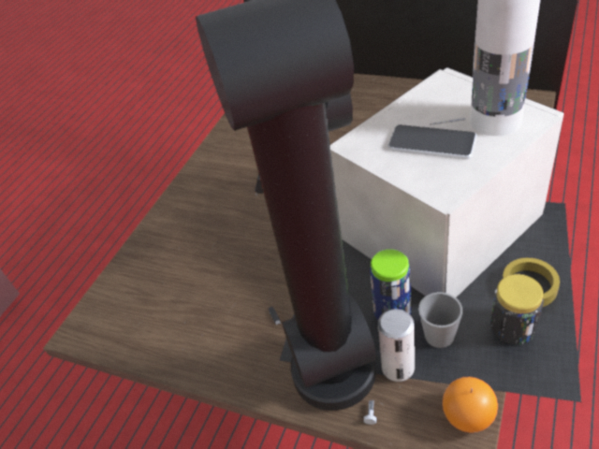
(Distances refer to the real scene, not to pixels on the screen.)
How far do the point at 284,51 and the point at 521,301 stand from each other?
0.607m

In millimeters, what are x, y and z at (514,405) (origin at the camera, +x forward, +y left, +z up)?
(1548, -574, -484)

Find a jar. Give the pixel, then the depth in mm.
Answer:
(517, 309), 903 mm

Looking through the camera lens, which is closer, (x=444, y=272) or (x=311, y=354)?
(x=311, y=354)

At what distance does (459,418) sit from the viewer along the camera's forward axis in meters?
0.843

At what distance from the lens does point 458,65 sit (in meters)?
1.491

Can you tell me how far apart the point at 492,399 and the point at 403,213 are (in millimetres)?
319

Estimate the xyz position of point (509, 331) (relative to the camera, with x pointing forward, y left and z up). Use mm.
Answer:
(945, -343, -175)

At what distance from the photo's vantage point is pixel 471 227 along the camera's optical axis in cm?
95.5

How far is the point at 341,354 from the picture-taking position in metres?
0.868

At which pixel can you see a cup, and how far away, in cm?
(440,314), 100.3 cm

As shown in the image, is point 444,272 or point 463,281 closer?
point 444,272

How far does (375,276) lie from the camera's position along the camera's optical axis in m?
0.953

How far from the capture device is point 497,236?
105.3 cm

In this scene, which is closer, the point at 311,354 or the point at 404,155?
the point at 311,354

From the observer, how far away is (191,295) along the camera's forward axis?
1154 millimetres

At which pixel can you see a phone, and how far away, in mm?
(432, 141), 991 mm

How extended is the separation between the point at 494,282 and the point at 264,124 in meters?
0.669

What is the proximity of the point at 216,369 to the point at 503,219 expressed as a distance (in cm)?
57.0

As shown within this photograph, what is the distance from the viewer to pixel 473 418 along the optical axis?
0.835m
